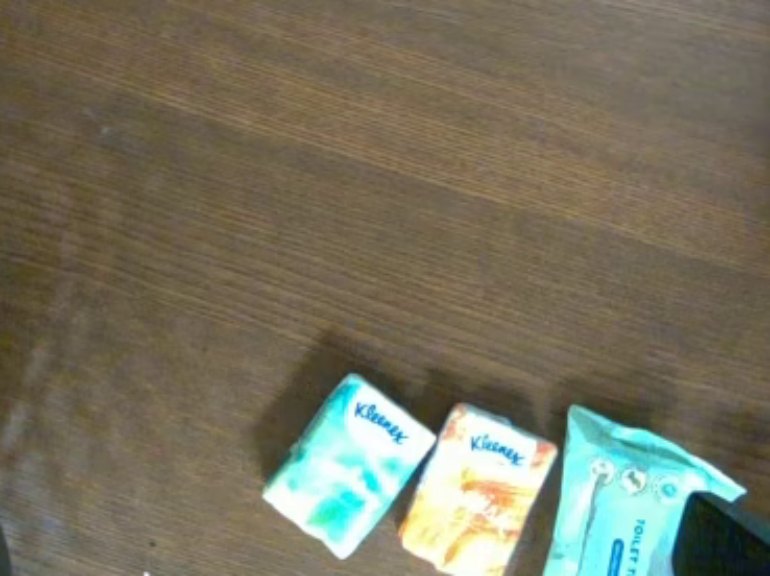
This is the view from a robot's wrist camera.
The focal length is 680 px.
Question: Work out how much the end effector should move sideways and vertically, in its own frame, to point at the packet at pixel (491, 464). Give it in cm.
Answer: Right by 7.0 cm and down by 14.5 cm

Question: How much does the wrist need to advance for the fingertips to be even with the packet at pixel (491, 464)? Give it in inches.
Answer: Around 7.4 in

